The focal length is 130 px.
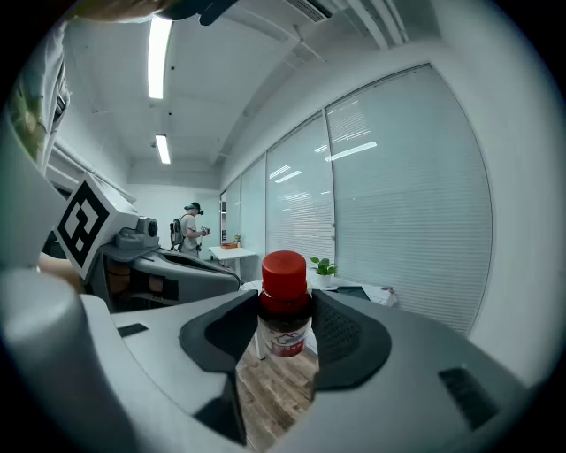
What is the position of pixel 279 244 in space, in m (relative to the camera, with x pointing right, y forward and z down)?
(-0.058, 1.712, 0.243)

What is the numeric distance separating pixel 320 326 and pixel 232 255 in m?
2.205

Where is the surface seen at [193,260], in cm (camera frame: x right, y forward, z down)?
(-11.5, 14.7, 4.4)

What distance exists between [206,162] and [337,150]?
495.2 cm

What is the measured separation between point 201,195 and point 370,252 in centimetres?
509.4

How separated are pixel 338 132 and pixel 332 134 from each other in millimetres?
68

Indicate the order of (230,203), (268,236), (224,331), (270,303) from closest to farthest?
(224,331)
(270,303)
(268,236)
(230,203)

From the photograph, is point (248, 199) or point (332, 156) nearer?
point (332, 156)

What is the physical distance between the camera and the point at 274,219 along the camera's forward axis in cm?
180.3

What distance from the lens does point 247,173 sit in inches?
103.13

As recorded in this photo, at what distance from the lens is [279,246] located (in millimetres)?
1712

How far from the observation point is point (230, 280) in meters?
0.127

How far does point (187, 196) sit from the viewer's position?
13.098 feet

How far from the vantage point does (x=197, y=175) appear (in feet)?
13.620

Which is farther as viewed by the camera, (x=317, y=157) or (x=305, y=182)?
(x=305, y=182)

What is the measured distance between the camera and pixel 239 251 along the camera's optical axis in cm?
235.7

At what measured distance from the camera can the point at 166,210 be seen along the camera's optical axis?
3.595 meters

